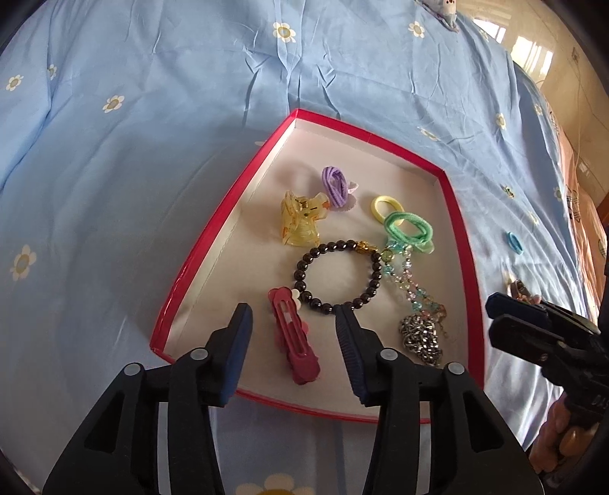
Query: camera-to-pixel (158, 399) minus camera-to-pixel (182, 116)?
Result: I'd say -21.1 centimeters.
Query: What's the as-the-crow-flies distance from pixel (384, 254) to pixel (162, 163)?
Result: I'd say 23.5 centimeters.
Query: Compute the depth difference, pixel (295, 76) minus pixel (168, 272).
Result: It's 18.8 centimeters farther away.
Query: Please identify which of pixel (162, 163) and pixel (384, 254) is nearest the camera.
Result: Pixel (384, 254), by the look of it.
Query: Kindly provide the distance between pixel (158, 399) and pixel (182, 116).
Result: About 34.3 centimeters, straight-line.
